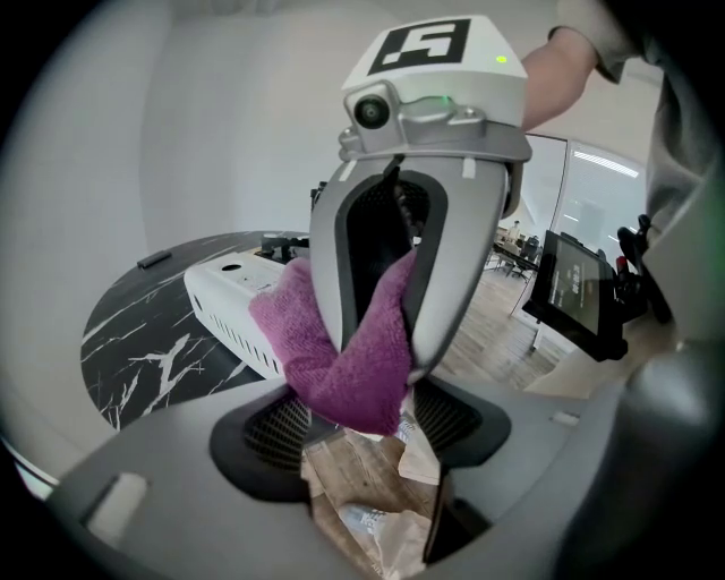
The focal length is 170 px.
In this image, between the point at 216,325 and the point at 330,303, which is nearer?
the point at 330,303

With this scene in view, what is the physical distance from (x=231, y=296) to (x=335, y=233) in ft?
0.354

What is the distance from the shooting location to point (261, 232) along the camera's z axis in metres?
0.638

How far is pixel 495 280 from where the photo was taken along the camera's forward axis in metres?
3.053

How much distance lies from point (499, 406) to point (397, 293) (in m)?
0.058

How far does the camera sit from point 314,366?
0.261ft

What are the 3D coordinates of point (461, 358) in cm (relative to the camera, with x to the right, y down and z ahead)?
(78.8, 53.4, 119.0)

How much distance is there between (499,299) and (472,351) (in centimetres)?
162.4

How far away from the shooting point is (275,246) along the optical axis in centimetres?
22.6

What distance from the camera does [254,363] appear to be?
0.137 metres

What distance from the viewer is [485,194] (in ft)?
0.221

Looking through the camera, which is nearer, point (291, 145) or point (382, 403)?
point (382, 403)

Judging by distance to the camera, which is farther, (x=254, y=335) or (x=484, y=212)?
(x=254, y=335)

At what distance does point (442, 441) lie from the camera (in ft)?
0.159

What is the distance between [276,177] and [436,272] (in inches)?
40.70

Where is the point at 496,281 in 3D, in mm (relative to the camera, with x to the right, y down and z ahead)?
(2787, -199, 3001)

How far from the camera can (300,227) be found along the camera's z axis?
0.966m

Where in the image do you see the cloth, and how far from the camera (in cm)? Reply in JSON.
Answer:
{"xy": [300, 330], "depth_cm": 8.8}
